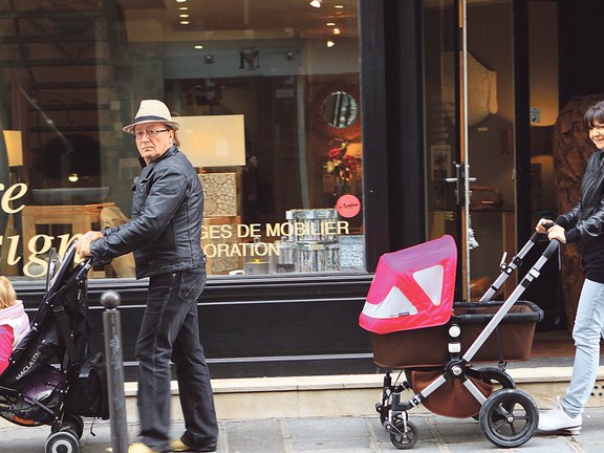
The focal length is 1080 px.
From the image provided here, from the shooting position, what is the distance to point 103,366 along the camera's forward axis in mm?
6193

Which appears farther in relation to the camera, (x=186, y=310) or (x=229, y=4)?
(x=229, y=4)

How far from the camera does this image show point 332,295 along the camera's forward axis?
742cm

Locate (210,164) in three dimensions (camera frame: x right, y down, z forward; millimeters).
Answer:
(-650, -441, 7662)

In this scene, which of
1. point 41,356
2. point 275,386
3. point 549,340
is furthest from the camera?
point 549,340

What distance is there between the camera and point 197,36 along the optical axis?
7676mm

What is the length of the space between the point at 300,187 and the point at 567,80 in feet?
10.1

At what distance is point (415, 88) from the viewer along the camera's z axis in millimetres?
7587

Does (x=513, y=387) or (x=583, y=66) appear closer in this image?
(x=513, y=387)

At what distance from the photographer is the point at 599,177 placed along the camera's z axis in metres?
6.45

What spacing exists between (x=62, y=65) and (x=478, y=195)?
3765mm

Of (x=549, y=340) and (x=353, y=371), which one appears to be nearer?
(x=353, y=371)

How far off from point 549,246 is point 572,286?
9.31ft

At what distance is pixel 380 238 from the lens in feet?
24.4

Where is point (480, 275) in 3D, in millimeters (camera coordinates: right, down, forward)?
(1543, 421, 9322)

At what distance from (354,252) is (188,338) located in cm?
167

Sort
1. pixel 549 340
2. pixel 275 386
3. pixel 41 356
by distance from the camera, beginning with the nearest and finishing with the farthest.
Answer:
pixel 41 356
pixel 275 386
pixel 549 340

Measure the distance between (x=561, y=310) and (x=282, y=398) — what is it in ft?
10.5

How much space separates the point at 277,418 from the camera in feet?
23.6

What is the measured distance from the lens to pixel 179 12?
7.68m

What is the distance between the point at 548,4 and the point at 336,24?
2760 mm

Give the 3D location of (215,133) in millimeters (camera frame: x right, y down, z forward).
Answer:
(-612, -656, 7667)

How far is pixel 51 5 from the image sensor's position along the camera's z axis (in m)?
7.67
